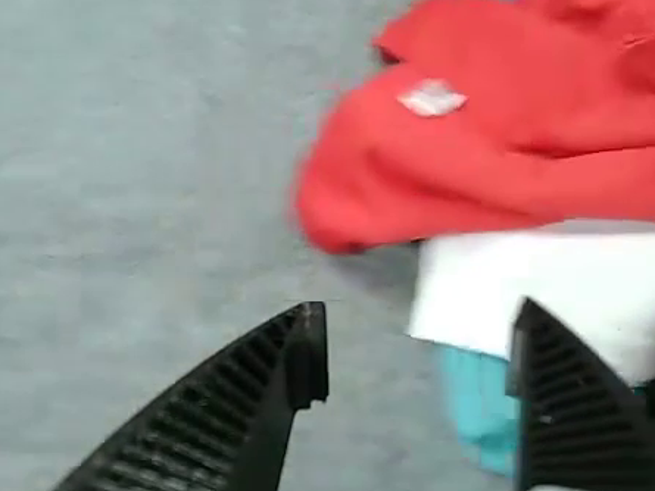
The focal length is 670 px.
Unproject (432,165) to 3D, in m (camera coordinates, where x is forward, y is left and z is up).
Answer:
(0.216, -0.034, 0.026)

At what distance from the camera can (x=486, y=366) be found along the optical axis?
0.224 m

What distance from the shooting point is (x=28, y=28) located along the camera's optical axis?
33.8 cm

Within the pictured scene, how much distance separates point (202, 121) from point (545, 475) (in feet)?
0.810

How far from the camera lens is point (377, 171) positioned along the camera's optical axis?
0.230 m

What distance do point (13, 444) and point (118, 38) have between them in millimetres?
188

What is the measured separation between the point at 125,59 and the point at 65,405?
160mm

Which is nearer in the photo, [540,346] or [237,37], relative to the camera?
[540,346]

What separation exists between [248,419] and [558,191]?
13.6 centimetres

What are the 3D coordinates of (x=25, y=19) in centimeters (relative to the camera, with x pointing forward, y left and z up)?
(34.1, 15.4, 11.5)

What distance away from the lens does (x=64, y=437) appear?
0.262 m

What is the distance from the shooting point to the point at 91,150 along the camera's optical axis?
1.002 ft

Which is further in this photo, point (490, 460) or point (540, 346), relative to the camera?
point (490, 460)

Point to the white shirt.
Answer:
(585, 281)

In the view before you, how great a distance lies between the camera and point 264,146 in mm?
292

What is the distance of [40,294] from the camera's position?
11.17 inches

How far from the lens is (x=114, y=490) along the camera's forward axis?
0.280ft

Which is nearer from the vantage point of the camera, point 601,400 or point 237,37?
point 601,400
